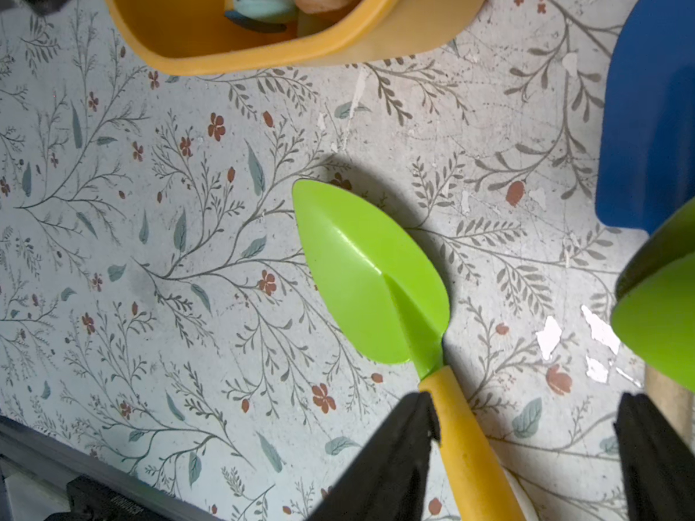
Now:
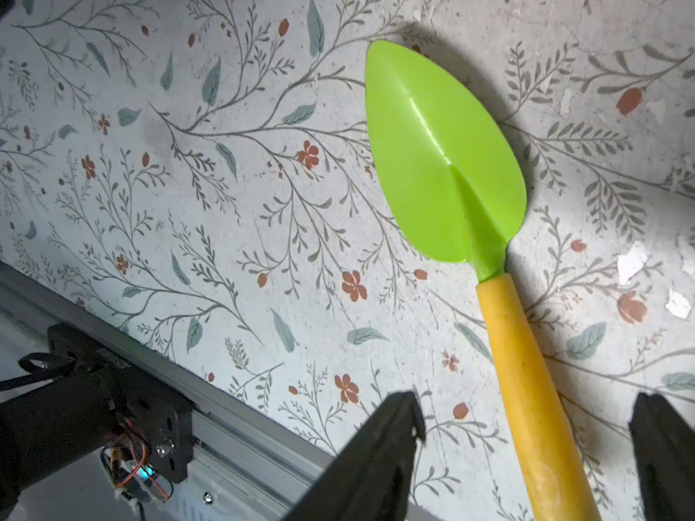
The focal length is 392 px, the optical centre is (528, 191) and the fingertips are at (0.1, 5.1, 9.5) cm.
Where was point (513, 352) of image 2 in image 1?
[455, 445]
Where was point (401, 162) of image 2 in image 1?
[338, 280]
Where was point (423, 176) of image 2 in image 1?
[360, 288]
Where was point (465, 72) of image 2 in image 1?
[380, 190]
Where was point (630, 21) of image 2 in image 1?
[501, 125]
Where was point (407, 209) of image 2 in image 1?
[351, 321]
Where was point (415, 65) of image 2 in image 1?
[333, 197]
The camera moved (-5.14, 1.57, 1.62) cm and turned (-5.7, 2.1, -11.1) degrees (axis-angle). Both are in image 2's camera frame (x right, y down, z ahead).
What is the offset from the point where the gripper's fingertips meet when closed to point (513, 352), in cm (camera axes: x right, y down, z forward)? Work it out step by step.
Same point in image 1: (455, 445)
Lens distortion: small
Without the rotation = (455, 445) rotated by (5.7, -2.1, 11.1) degrees = (403, 376)
Parallax in x = 403 - 513 = -110 px
Pixels from centre = 403 - 528 = -125 px
Depth = (focal length * move right - pixels from centre * move ahead) / parallax = (392 * (-5.14) - (-125) * 1.62) / (-110) = (-2014.88 - (-202.5)) / (-110) = -1812.38 / (-110) = 16.5 cm
Right of the camera ≈ -0.6 cm
Down from the camera ≈ 6.3 cm
From the fingertips = (right, down, depth) - fingertips = (-0.6, 6.3, 16.5) - (0.1, 5.1, 9.5) = (-0.7, 1.2, 7.0) cm
Would the fingertips close on that exact spot? no
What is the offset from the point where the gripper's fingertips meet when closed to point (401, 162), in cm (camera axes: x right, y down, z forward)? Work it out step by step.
Same point in image 1: (338, 280)
Lens distortion: small
Without the rotation = (338, 280) rotated by (5.7, -2.1, 11.1) degrees = (313, 202)
Parallax in x = 313 - 401 = -88 px
Pixels from centre = 313 - 528 = -215 px
Depth = (focal length * move right - pixels from centre * move ahead) / parallax = (392 * (-5.14) - (-215) * 1.62) / (-88) = (-2014.88 - (-348.3)) / (-88) = -1666.58 / (-88) = 18.9 cm
Right of the camera = (x - centre x) * depth / focal length = (401 - 528) * 18.9 / 392 = -6.1 cm
Down from the camera = (y - centre y) * depth / focal length = (162 - 191) * 18.9 / 392 = -1.4 cm
From the fingertips = (right, down, depth) - fingertips = (-6.1, -1.4, 18.9) - (0.1, 5.1, 9.5) = (-6.2, -6.5, 9.4) cm
Would the fingertips close on that exact spot? no
